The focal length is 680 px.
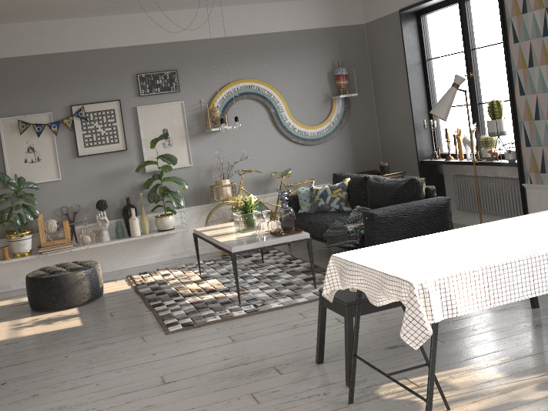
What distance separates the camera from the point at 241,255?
7905 millimetres

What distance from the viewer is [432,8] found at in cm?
783

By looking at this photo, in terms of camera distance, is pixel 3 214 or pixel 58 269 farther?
pixel 3 214

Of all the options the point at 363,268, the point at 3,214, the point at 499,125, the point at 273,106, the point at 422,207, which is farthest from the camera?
the point at 273,106

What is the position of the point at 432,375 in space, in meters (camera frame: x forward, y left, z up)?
(2.98, -0.67, -0.72)

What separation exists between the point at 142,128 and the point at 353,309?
4859 mm

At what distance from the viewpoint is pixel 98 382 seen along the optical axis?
4.44m

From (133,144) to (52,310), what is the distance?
7.73ft

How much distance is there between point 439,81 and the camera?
27.3 feet

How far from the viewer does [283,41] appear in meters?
8.60

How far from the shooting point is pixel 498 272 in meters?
3.00

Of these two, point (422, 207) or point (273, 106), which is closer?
point (422, 207)

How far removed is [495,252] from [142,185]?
5585 mm

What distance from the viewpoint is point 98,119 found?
7.88 metres

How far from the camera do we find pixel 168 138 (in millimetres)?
8181

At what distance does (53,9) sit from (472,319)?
17.0 ft

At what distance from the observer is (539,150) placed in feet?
20.8

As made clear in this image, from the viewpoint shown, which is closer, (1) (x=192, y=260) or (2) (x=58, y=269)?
(2) (x=58, y=269)

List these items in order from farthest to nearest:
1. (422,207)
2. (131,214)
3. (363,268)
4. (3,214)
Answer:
1. (131,214)
2. (3,214)
3. (422,207)
4. (363,268)

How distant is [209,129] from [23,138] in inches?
84.8

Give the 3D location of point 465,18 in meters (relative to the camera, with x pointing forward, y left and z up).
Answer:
(7.29, -2.06, 2.02)

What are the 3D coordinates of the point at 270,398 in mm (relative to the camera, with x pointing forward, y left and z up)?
(3873, 21, -1064)

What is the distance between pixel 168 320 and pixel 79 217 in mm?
2851
